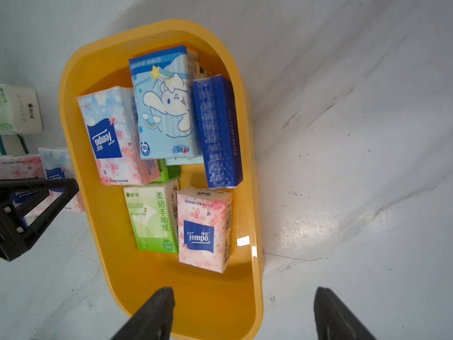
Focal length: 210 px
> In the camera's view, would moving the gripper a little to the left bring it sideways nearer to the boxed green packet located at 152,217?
yes
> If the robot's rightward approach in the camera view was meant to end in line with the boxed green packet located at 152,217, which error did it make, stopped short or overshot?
overshot
